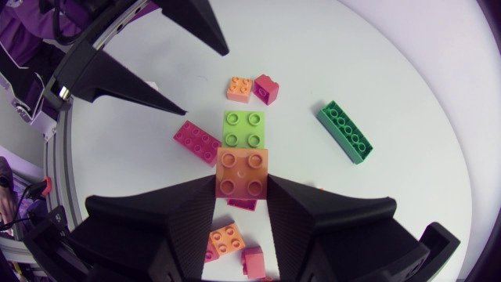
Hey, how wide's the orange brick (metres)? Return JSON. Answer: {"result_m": 0.032}
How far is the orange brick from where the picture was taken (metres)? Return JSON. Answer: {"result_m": 0.107}
